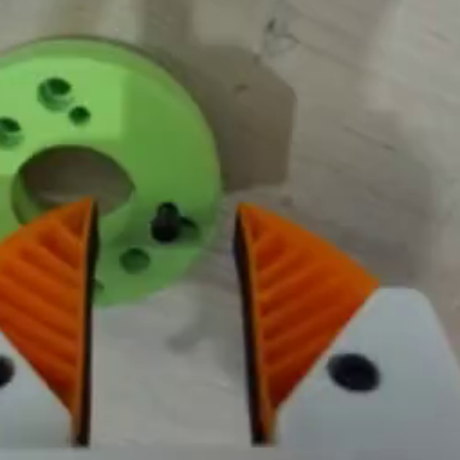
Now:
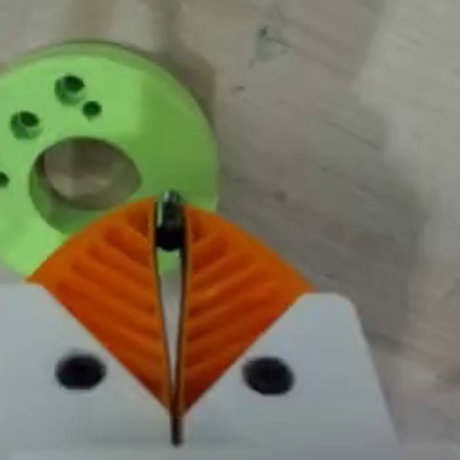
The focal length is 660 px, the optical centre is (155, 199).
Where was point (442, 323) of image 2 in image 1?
[456, 333]
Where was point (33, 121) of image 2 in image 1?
[15, 128]
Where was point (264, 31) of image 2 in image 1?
[271, 25]
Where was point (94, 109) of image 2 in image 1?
[82, 114]
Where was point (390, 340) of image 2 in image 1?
hidden
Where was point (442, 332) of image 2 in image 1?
[455, 342]
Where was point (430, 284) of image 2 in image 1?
[444, 293]
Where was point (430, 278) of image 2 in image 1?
[444, 287]
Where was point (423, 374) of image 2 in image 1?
hidden
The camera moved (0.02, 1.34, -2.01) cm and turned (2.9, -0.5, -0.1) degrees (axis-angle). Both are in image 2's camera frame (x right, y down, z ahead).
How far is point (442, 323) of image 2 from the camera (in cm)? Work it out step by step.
Match in image 1: (456, 333)
Lens distortion: small
Corrected for the turn = (456, 333) rotated by (-2.9, 0.5, 0.1) degrees = (466, 369)
Parallax in y = 369 - 323 = 46 px
Pixels from centre = 369 - 199 = 170 px
Depth = (focal length * move down - pixels from centre * move ahead) / parallax = (660 * 1.34 - 170 * (-2.01)) / 46 = (884.4 - (-341.7)) / 46 = 1226.1 / 46 = 26.7 cm
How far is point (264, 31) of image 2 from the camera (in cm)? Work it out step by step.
Match in image 1: (271, 25)
Lens distortion: small
Corrected for the turn = (271, 25) rotated by (-2.9, 0.5, 0.1) degrees = (276, 60)
Parallax in y = 60 - 31 = 29 px
Pixels from centre = 60 - 199 = -139 px
Depth = (focal length * move down - pixels from centre * move ahead) / parallax = (660 * 1.34 - (-139) * (-2.01)) / 29 = (884.4 - 279.39) / 29 = 605.01 / 29 = 20.9 cm
